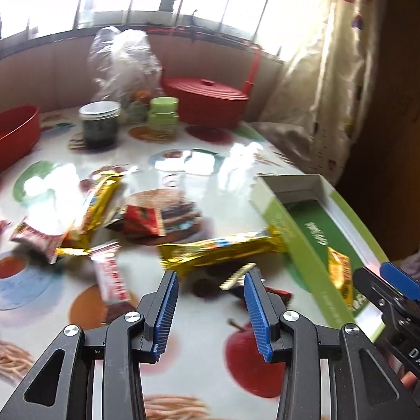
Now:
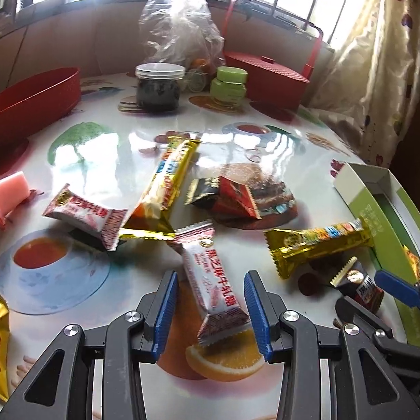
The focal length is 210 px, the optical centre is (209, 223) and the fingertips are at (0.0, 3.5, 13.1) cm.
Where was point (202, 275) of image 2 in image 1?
[103, 278]
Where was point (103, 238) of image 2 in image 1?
[46, 255]
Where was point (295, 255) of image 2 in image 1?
[182, 264]
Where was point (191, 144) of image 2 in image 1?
[113, 178]
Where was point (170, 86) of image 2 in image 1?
[108, 124]
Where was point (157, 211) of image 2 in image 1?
[77, 235]
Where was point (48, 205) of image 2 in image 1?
[13, 233]
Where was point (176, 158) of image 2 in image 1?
[98, 193]
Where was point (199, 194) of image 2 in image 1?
[111, 220]
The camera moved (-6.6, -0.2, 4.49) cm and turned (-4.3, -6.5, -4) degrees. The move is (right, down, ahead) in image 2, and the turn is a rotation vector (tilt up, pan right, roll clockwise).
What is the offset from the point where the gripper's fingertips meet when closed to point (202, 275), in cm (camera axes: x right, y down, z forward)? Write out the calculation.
In image 1: (103, 278)
Lens distortion: too large to triangulate
Depth ≈ 11.7 cm
Right of the camera = (x − centre x) × depth / focal length = (202 − 209) × 11.7 / 210 = -0.4 cm
Down from the camera = (y − centre y) × depth / focal length = (275 − 223) × 11.7 / 210 = 2.9 cm
From the fingertips = (right, down, depth) − fingertips = (-0.4, 2.9, 11.7) − (0.0, 3.5, 13.1) = (-0.4, -0.6, -1.4) cm
If I closed now, would that point be between the fingertips? yes
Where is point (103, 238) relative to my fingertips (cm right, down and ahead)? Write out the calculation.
In image 1: (46, 255)
Lens distortion: too large to triangulate
Depth ≈ 12.6 cm
Right of the camera ≈ -7.0 cm
Down from the camera ≈ 1.0 cm
From the fingertips = (right, down, depth) − fingertips = (-7.0, 1.0, 12.6) − (0.0, 3.5, 13.1) = (-7.0, -2.5, -0.5) cm
If I closed now, would that point be between the fingertips? no
